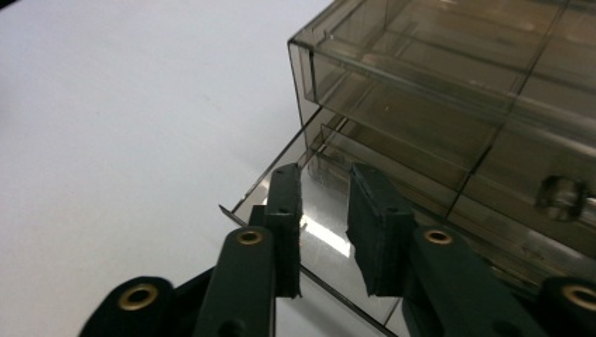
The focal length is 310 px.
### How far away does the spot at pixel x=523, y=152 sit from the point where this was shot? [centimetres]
About 9.3 cm.

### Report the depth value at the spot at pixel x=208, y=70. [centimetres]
About 28.2 cm.

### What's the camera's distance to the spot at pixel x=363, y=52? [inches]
About 4.5 in.

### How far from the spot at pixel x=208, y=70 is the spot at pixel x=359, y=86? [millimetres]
About 203 mm.

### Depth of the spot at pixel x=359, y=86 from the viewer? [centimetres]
About 11.9 cm.

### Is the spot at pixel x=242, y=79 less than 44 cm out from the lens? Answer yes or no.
Yes.

